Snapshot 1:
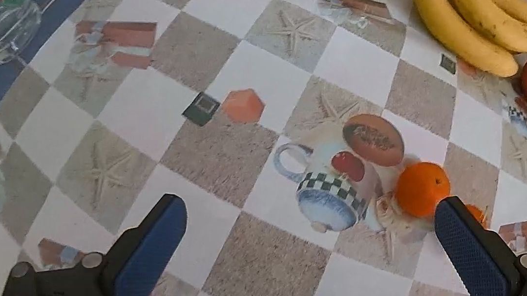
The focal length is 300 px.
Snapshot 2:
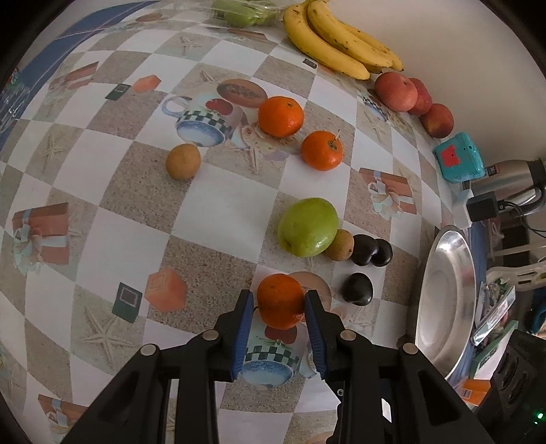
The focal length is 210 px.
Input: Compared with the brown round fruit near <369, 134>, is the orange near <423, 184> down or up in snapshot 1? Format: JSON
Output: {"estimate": "down"}
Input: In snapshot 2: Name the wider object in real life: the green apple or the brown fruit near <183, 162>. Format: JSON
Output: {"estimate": "green apple"}
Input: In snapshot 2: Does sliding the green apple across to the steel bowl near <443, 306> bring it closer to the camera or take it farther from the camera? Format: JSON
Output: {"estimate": "farther"}
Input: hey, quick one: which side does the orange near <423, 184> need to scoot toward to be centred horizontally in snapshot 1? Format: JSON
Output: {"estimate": "left"}
